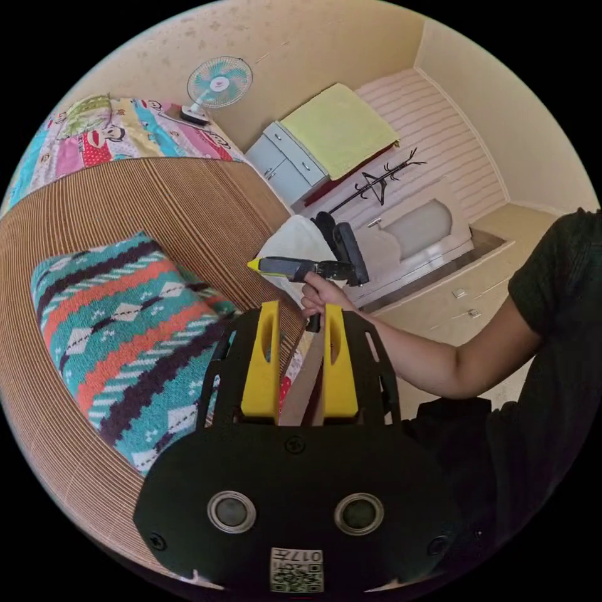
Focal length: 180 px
Depth reading at the spot at pixel (444, 189)?
=> That's 1.42 m.
Depth to the spot at pixel (256, 402), please.
=> Estimated at 0.06 m.
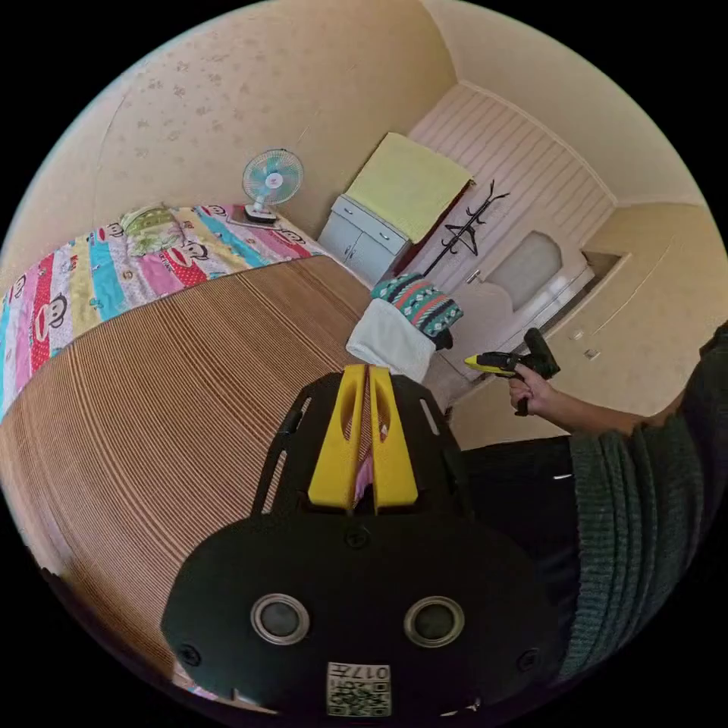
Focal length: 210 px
Depth reading at the spot at pixel (225, 248)?
=> That's 0.72 m.
Depth to the spot at pixel (425, 215), please.
=> Estimated at 1.60 m.
